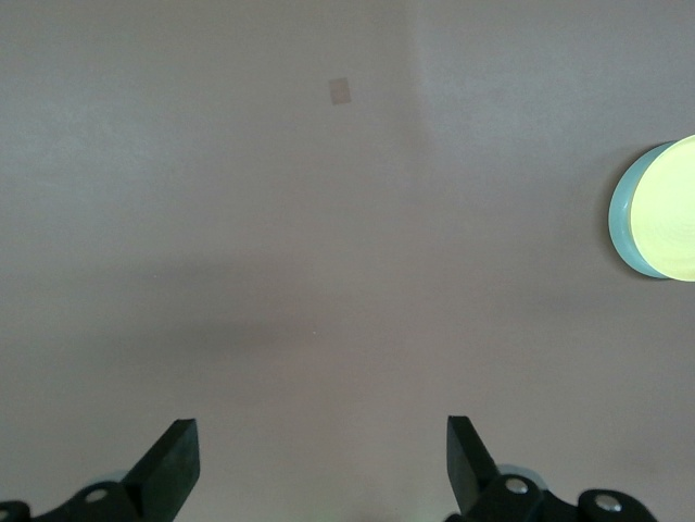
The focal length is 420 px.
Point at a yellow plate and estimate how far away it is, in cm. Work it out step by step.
Position in the image: (664, 207)
Opposite edges: (651, 149), (651, 276)
Size in the image = 276 − 149 = 127 px
Physical size ≈ 16.5 cm
Distance from the camera = focal length × physical size / size in the image = 420 × 16.5 / 127 = 54.6 cm
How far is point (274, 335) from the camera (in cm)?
58.6
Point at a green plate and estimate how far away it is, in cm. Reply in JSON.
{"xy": [619, 223], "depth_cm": 54.4}
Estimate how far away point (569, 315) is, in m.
0.583
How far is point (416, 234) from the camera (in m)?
0.558
